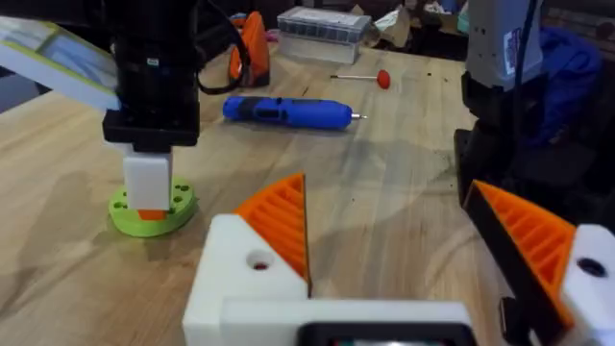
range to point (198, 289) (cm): 11.8
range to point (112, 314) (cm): 29.6
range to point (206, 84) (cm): 68.4
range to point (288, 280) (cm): 12.5
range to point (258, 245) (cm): 13.9
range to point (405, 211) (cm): 42.1
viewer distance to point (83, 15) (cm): 23.3
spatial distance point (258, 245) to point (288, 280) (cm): 2.1
